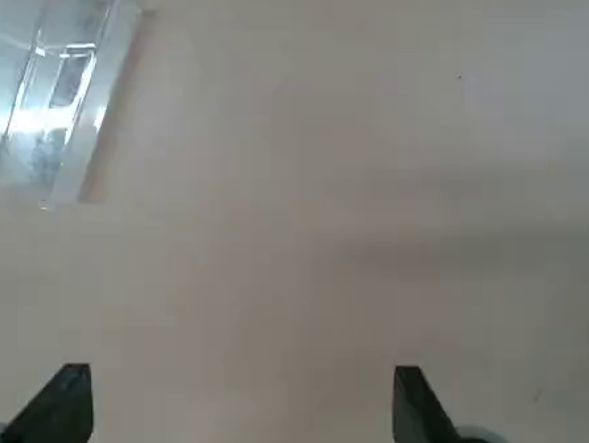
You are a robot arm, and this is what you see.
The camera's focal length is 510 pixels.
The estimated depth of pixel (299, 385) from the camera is 62.8 centimeters.
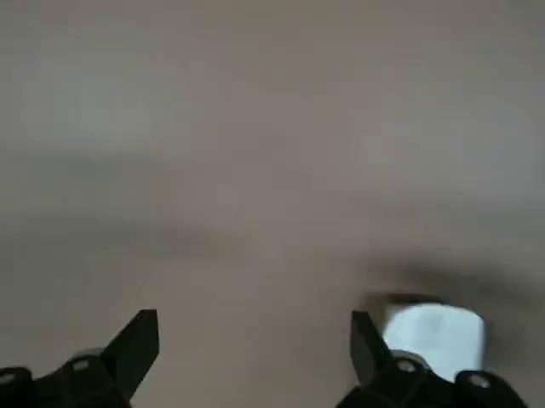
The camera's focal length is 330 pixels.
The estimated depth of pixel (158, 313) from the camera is 39.5 centimeters.
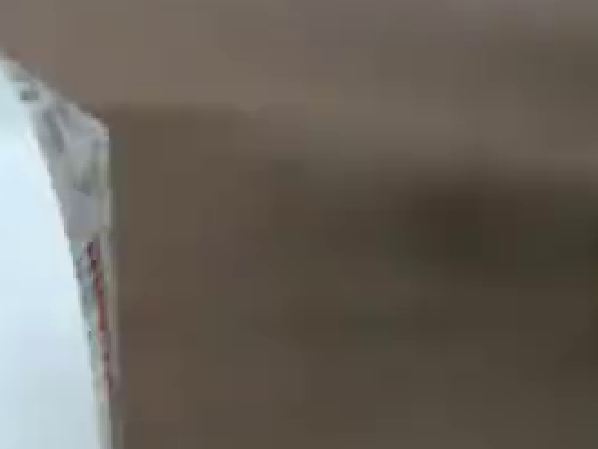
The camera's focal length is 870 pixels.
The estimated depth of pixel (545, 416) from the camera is 29.2 centimeters.
